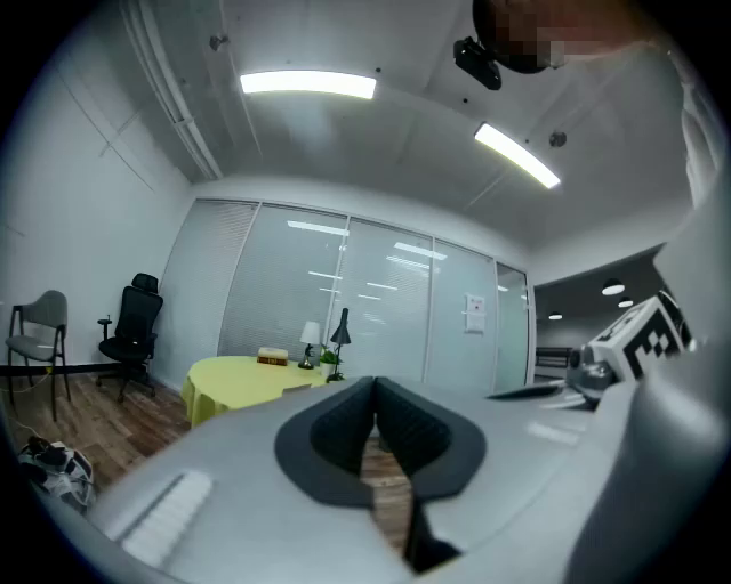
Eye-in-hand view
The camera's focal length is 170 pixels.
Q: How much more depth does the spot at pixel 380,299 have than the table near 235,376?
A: About 1.08 m
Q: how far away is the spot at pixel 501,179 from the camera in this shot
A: About 2.10 m
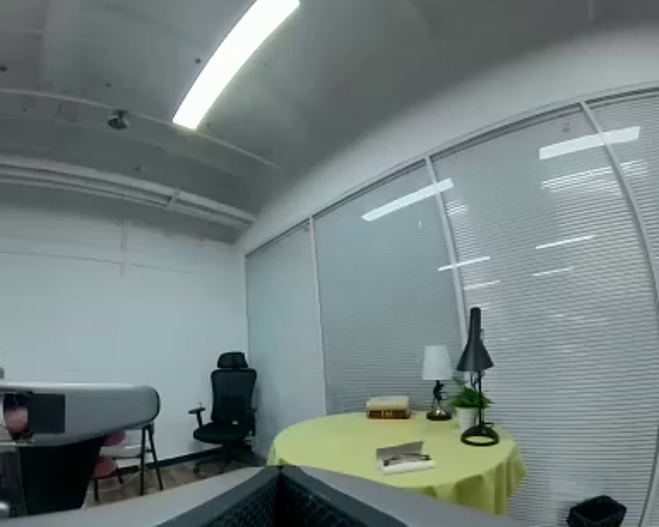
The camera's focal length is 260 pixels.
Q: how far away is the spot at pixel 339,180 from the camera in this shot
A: About 2.33 m
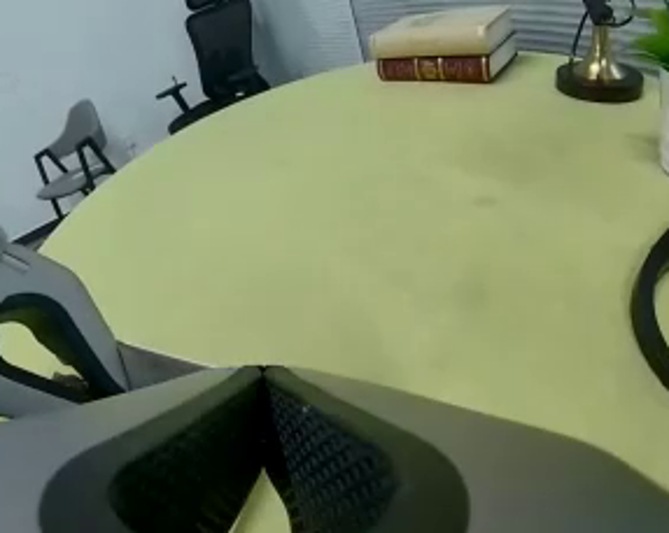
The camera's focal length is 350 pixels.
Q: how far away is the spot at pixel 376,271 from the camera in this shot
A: About 0.28 m
